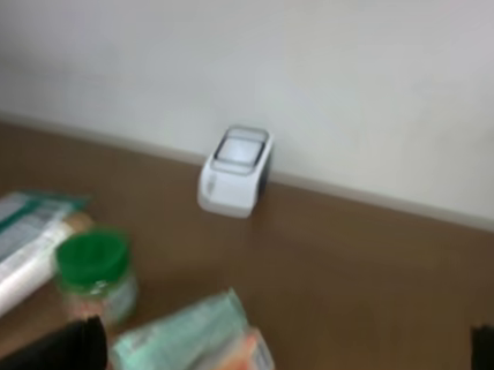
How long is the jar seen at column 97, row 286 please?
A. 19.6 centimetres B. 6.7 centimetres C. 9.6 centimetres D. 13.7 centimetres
C
